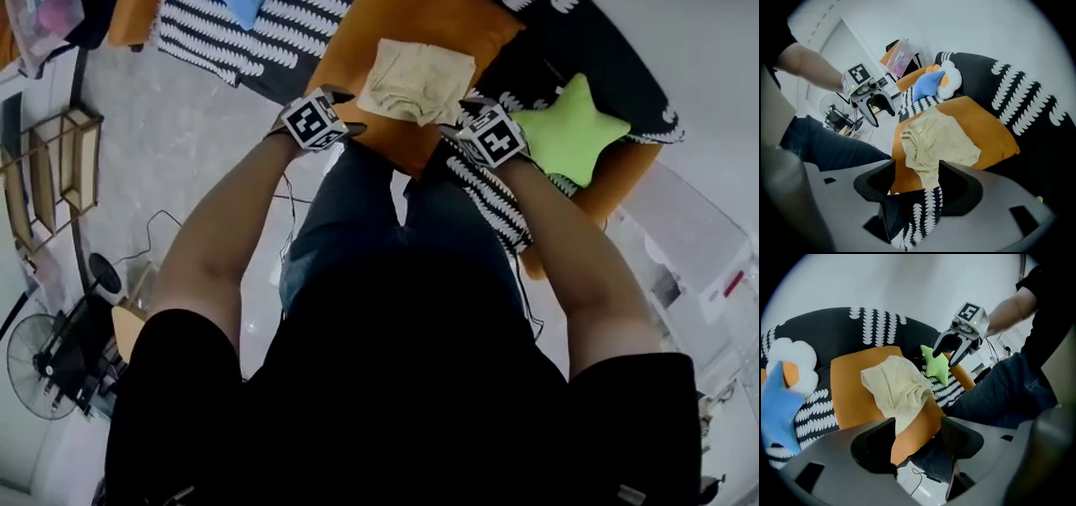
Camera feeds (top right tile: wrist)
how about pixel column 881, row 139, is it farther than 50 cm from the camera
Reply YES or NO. YES
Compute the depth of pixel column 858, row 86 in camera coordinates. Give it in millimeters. 163 mm
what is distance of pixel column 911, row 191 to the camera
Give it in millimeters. 218 mm
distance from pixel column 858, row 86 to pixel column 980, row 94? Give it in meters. 0.502 m
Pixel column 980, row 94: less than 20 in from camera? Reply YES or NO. YES
